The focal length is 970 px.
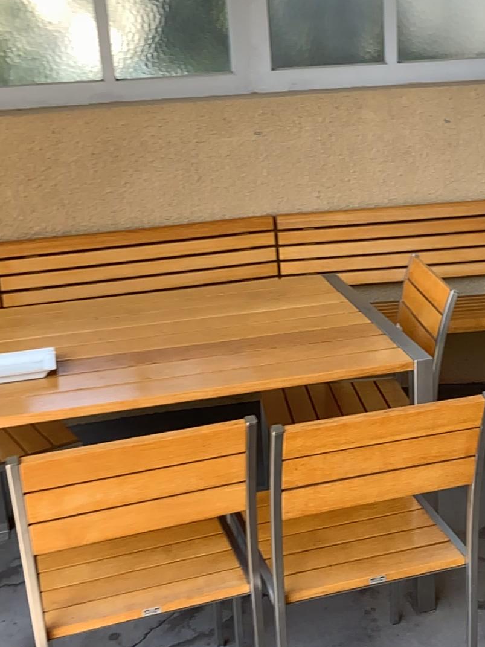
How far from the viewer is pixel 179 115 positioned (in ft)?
12.4

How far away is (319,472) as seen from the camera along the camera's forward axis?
182 centimetres

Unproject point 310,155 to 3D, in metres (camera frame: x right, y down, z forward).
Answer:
(0.27, -0.67, 3.87)

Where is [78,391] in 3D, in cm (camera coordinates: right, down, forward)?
(-39, 16, 234)

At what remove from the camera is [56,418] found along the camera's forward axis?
217cm

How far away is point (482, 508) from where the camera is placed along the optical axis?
3.11 meters

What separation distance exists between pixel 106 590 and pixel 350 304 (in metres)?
1.50

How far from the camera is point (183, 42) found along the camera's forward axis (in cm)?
385

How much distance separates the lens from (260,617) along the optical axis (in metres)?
2.30

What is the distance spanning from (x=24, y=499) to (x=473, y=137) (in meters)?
2.69

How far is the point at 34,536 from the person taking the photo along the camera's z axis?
1805 millimetres

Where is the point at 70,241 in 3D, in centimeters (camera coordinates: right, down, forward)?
(-66, -32, 379)

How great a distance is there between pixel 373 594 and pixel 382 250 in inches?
65.3

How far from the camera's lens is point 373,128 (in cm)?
386

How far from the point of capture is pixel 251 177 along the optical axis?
12.7 ft
